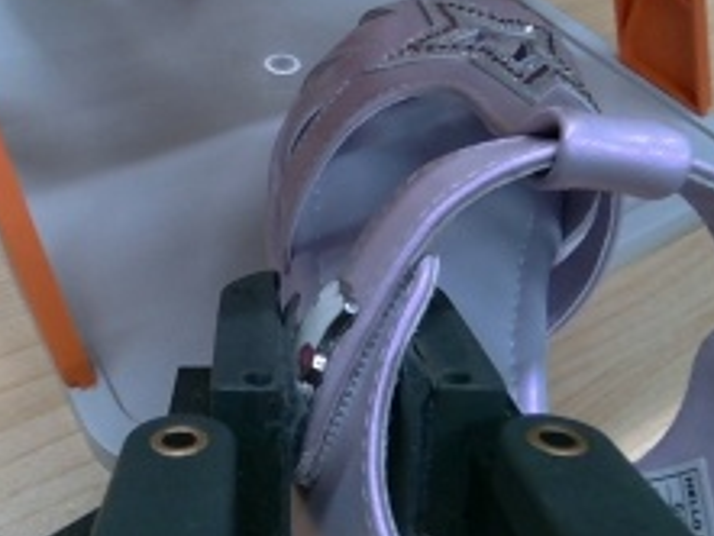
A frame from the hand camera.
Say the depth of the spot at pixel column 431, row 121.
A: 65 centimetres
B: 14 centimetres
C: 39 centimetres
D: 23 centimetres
B: 14 centimetres
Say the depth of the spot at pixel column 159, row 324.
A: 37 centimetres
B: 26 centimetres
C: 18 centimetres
C: 18 centimetres
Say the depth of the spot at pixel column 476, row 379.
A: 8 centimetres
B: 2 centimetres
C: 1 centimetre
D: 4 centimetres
A: 8 centimetres
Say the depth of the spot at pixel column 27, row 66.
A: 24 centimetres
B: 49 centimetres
A: 24 centimetres
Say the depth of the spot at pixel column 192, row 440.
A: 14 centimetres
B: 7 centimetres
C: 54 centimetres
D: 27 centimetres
B: 7 centimetres
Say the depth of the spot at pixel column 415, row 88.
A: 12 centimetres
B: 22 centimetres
A: 12 centimetres
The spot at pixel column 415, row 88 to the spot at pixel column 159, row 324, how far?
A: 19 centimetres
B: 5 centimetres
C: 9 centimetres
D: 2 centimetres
C: 9 centimetres
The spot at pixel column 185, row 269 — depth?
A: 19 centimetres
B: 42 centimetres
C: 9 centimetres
A: 19 centimetres
